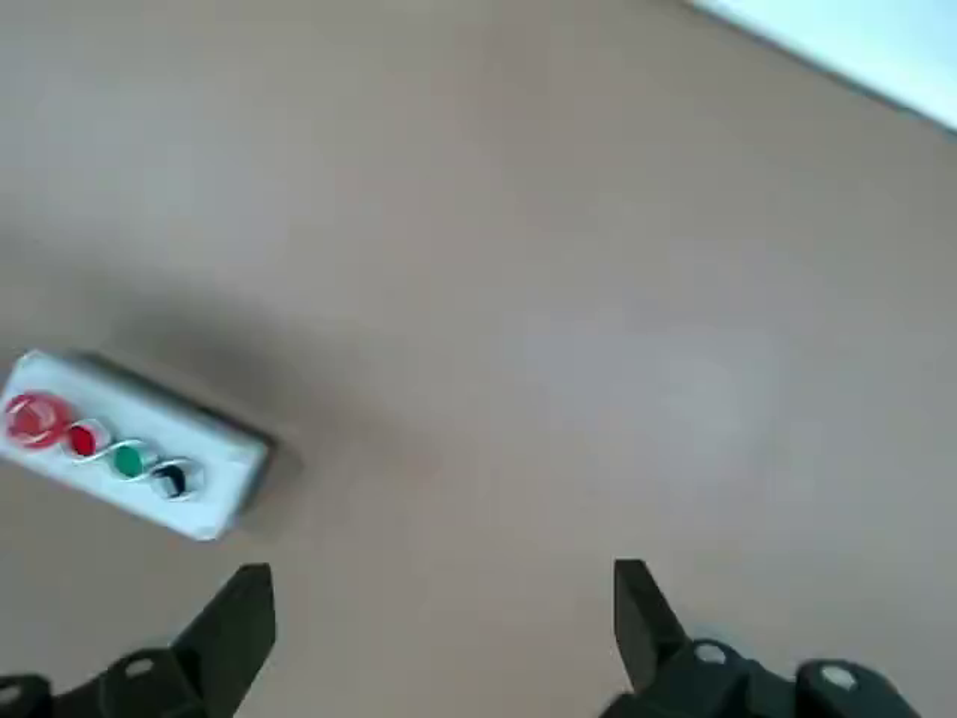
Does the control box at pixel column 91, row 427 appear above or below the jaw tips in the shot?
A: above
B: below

A

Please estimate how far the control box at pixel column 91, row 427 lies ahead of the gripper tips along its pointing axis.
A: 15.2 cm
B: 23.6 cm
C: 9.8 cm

B

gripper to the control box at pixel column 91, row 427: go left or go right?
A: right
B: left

B

